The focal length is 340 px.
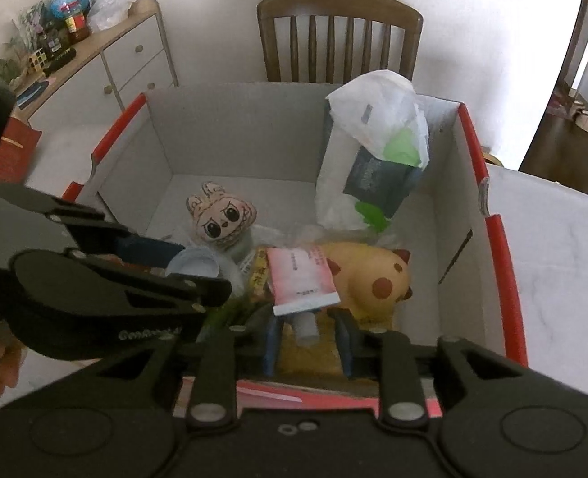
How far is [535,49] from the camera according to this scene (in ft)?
2.26

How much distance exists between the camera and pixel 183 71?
3.348 ft

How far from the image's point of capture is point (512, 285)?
5.28 inches

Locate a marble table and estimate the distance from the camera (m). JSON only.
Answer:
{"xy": [563, 267], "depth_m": 0.246}

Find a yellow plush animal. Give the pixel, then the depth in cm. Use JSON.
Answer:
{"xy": [369, 281], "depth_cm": 17.8}

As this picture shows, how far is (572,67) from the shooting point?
67.70 inches

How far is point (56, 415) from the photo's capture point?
47 millimetres

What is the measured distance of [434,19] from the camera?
0.73 meters

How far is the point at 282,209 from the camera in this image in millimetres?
306

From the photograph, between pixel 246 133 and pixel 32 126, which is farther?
pixel 32 126

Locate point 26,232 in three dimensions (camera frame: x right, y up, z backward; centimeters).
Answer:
(-11.6, 0.2, -11.1)

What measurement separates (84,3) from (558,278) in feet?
4.14

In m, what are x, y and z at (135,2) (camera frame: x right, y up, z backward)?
(-0.507, 0.733, -0.768)

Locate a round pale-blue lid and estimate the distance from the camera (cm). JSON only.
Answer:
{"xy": [191, 264], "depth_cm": 21.7}

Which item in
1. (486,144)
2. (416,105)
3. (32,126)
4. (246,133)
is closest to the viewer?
(416,105)

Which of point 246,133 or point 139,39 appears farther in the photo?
point 139,39

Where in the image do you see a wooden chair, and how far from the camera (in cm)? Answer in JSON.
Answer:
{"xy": [339, 37], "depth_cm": 83.9}

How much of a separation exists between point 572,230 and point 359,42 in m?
0.80

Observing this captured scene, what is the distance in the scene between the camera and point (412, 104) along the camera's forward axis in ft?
0.61

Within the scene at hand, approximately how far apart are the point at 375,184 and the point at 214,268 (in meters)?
0.12

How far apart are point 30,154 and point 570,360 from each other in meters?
0.71

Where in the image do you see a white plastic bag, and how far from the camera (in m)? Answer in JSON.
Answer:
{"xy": [369, 163], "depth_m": 0.207}
